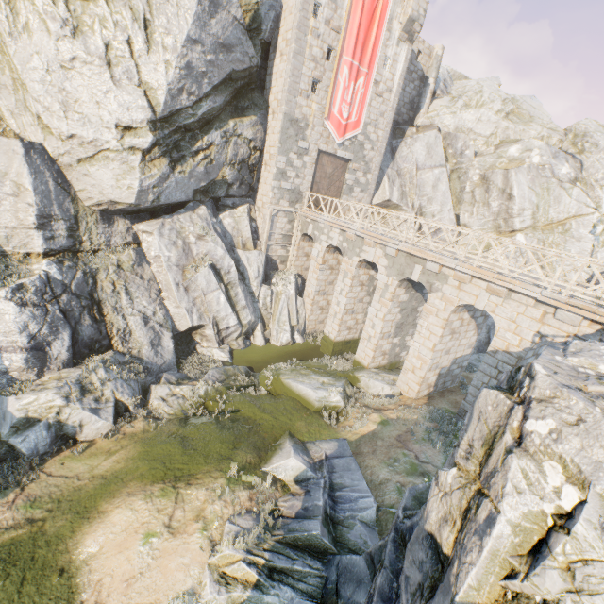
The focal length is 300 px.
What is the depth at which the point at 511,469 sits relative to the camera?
9.91ft

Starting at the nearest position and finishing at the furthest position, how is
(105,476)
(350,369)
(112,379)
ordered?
(105,476), (112,379), (350,369)

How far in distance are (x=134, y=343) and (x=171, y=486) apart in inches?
310

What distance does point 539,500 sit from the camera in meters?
2.74

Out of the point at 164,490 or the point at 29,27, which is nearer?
the point at 164,490

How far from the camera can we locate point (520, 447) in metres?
3.19

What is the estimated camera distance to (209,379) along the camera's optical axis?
14.5m

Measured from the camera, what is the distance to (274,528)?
8.29 m

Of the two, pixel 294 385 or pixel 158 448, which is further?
pixel 294 385

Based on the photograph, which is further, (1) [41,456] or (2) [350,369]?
(2) [350,369]

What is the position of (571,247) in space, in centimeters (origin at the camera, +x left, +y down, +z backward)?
(-2081, -419, -2333)

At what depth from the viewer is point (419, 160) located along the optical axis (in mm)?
26031

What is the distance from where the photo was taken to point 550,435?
3027 mm

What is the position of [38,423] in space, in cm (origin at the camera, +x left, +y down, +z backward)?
(888, 408, -1016)

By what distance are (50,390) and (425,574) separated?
12.5m

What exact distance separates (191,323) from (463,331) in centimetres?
1385

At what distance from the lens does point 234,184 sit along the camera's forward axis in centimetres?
1927

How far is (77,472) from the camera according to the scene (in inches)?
385

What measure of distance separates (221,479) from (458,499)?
7.47 metres

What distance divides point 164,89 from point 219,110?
369 centimetres

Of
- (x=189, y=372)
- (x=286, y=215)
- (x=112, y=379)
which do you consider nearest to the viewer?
(x=112, y=379)

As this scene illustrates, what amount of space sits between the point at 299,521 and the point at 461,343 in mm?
10859

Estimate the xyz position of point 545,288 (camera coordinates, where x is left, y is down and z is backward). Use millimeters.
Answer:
(-8323, -469, -10344)
